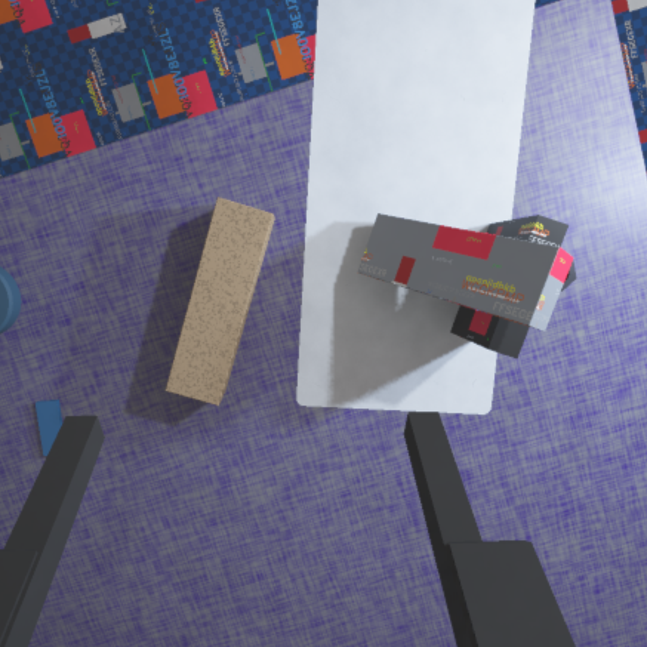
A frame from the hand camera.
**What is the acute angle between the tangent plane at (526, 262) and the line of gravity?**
42°

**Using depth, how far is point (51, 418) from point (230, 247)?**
31 cm

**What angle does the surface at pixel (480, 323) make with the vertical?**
0°

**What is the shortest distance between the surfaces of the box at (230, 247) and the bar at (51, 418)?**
15 cm

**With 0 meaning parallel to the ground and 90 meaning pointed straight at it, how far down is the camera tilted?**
82°

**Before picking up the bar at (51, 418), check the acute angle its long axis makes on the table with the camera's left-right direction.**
86°

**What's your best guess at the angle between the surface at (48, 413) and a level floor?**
0°

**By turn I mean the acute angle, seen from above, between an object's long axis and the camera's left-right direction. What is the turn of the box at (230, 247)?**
73°

